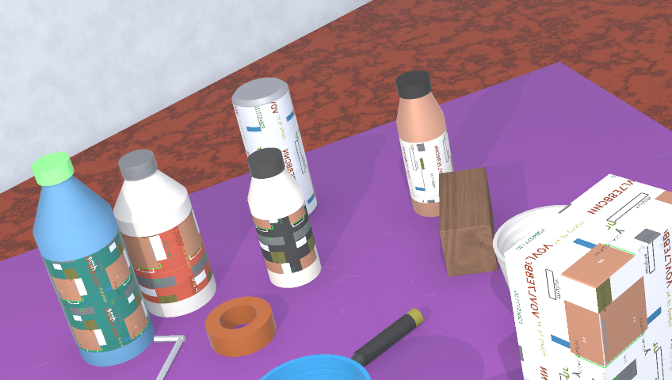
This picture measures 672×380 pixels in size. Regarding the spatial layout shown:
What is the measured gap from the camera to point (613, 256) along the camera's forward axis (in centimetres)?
65.9

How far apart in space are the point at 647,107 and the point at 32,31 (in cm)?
165.8

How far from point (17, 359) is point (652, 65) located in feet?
7.980

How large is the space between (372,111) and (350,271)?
2.216 m

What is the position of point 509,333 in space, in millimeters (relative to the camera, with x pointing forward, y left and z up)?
(884, -133, -111)

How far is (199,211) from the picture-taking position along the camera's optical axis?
1149mm

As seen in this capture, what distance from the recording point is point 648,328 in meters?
0.688

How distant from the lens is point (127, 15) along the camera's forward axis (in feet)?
10.950

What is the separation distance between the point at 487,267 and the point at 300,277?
6.38 inches

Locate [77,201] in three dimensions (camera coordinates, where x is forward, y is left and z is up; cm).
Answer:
(89.6, 20.2, -0.9)

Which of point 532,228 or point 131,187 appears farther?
point 131,187

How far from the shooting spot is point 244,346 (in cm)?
92.4

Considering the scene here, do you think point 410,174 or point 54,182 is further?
point 410,174

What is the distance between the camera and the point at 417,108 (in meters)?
1.002

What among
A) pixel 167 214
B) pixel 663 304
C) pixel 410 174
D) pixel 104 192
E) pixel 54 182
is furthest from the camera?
pixel 104 192

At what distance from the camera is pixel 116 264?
0.922 m

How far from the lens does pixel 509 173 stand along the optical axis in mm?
1089
